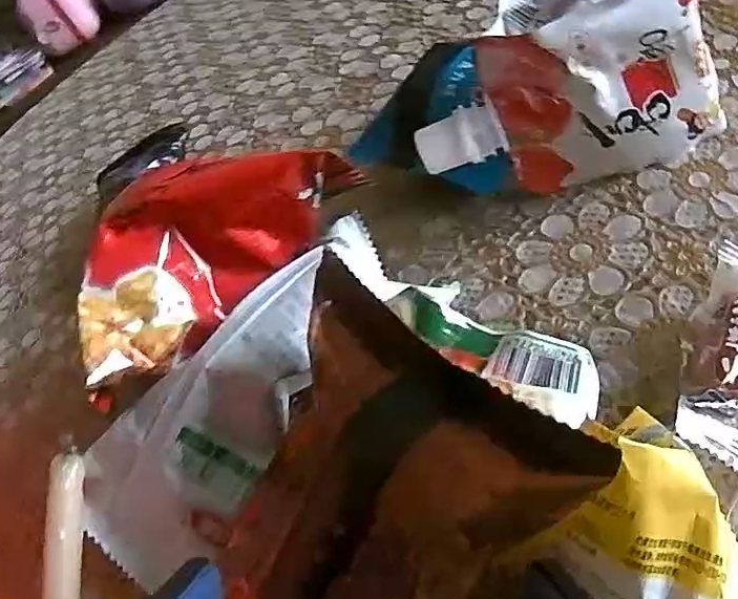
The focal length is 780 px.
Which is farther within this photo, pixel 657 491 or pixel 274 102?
pixel 274 102

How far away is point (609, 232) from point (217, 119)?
0.23 m

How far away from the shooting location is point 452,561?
142 mm

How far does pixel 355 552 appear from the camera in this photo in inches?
5.86

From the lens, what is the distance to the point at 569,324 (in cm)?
22.6

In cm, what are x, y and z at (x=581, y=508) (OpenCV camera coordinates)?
(4.2, 4.0, 14.7)

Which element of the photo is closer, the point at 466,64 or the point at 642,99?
the point at 642,99

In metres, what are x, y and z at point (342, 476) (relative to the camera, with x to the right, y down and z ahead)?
(-0.005, 0.035, 0.155)

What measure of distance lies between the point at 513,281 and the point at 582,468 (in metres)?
0.12

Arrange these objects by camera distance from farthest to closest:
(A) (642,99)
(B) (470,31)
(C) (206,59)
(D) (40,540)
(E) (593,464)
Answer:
(C) (206,59)
(B) (470,31)
(D) (40,540)
(A) (642,99)
(E) (593,464)

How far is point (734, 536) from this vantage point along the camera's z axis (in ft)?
0.51

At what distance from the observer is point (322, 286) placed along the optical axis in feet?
0.61

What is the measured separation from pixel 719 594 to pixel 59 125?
1.599ft

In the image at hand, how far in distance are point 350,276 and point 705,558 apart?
9.8 centimetres

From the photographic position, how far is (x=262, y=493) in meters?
0.19

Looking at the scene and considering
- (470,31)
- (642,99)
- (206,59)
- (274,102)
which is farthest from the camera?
(206,59)

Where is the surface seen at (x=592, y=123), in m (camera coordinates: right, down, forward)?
(0.068, -0.055, 0.232)

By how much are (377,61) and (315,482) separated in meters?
0.26

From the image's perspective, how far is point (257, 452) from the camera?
0.684 ft

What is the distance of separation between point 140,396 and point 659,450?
148 mm

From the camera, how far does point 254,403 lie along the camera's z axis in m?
0.20

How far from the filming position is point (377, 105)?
1.119 ft

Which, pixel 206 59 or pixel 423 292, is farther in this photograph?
pixel 206 59
